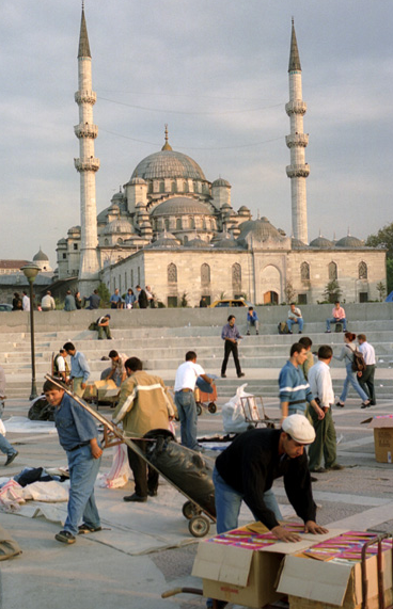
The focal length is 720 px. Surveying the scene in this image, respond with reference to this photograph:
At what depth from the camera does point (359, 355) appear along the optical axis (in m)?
14.1

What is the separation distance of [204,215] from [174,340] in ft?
172

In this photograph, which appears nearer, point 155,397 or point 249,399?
point 155,397

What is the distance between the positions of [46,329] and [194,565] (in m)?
26.8

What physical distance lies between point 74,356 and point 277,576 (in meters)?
10.0

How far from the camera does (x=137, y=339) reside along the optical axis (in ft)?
88.2

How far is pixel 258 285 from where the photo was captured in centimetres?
6324

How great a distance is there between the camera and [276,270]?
64.0m

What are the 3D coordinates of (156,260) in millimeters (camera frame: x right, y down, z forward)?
(-3297, -3601, 59751)

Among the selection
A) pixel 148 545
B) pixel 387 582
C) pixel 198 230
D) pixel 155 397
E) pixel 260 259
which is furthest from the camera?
pixel 198 230

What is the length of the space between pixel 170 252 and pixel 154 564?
55301 mm

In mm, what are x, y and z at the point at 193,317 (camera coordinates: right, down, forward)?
(-115, 555, 31220)

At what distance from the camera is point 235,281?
63.0 meters

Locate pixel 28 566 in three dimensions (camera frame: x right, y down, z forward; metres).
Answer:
(-1.26, 1.97, 5.36)

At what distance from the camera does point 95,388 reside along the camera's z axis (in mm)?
15405

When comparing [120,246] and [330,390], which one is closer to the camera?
[330,390]

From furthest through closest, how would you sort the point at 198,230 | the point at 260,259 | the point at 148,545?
1. the point at 198,230
2. the point at 260,259
3. the point at 148,545

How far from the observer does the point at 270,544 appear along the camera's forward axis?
12.9 feet

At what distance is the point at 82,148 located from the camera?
188 feet

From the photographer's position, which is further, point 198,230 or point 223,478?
point 198,230

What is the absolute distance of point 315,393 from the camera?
27.8 ft

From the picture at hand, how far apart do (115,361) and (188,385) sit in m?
3.58

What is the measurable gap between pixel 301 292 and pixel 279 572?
204 ft
